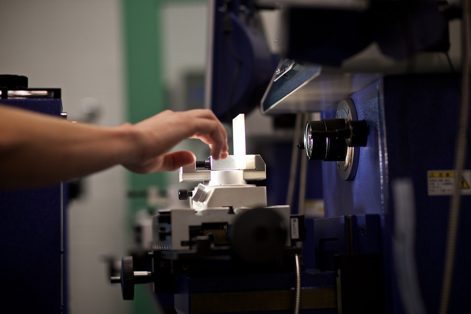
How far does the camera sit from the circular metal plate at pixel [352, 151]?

Approximately 93.5 cm.

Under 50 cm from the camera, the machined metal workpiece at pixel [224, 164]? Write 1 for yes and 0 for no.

0

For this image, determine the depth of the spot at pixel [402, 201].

83.0 cm or so.

